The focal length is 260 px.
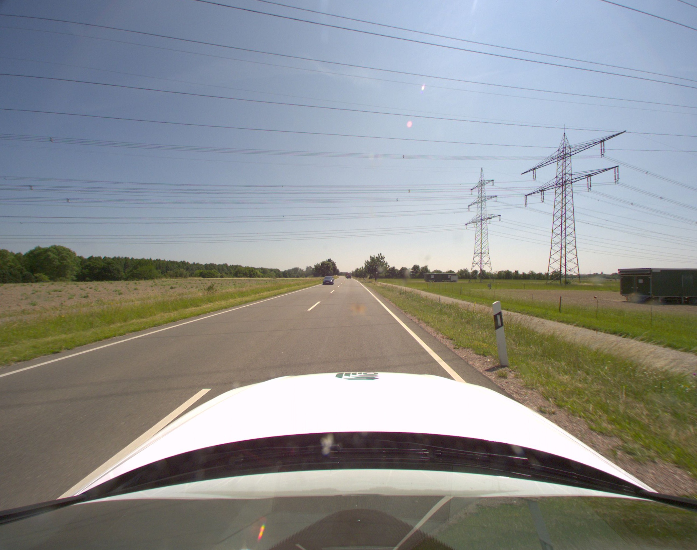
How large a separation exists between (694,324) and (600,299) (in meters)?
20.4

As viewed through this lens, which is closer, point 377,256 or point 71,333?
point 71,333

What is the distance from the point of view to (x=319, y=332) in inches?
276

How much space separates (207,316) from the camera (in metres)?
10.2

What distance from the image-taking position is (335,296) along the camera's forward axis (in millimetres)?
19280

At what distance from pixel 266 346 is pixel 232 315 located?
5.44m

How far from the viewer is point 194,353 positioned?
17.2 ft

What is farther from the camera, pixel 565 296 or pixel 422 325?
pixel 565 296

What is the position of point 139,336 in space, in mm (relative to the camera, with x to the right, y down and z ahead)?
(-5588, 1624, 6819)

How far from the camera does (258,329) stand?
7.57 meters

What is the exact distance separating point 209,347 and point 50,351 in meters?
3.16

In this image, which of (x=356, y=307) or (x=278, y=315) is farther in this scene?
(x=356, y=307)

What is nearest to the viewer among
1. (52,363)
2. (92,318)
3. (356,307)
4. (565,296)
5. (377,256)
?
(52,363)

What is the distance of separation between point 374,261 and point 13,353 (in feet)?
177

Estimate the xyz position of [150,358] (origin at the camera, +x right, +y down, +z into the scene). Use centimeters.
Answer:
(-385, 159, 495)

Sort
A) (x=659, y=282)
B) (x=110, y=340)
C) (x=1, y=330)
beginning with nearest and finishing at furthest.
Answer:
1. (x=110, y=340)
2. (x=1, y=330)
3. (x=659, y=282)

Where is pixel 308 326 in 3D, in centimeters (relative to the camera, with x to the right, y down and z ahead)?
(-137, 158, 788)

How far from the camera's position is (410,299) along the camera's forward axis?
17548mm

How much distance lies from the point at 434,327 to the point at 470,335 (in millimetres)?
1247

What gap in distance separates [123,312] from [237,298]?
343 inches

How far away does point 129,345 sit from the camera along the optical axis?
19.5 ft

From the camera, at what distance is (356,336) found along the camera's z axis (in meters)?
6.55

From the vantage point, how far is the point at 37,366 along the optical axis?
4566 mm
